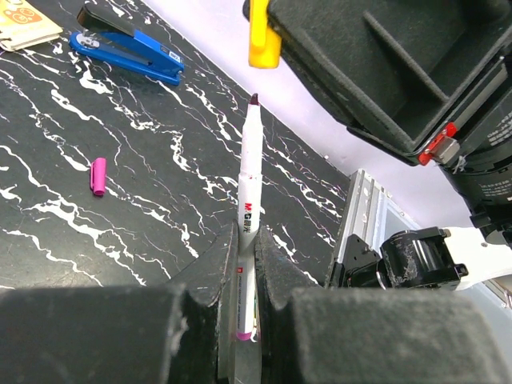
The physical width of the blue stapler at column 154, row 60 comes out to 0.056 m.
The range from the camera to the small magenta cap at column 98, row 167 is 0.334 m.
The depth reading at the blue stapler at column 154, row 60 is 0.451 m.
